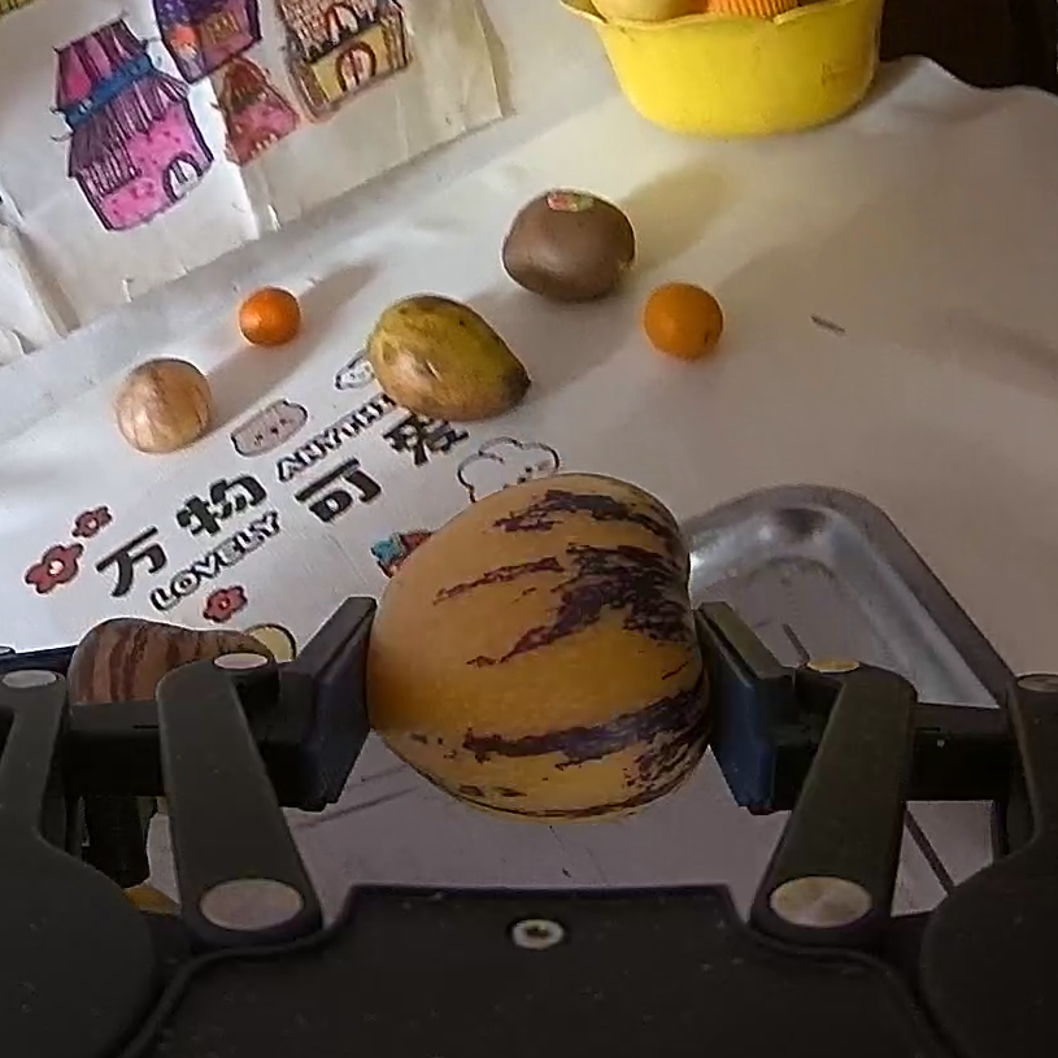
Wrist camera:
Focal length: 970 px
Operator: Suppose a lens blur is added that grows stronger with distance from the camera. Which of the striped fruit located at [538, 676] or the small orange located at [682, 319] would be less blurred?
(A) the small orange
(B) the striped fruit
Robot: B
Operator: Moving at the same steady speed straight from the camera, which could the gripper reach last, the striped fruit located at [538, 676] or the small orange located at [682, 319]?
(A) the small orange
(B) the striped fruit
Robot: A
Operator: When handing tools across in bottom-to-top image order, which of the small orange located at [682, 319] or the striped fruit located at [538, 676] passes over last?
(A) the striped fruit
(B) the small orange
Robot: B
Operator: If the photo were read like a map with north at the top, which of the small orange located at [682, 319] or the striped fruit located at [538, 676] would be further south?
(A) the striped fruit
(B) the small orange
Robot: A
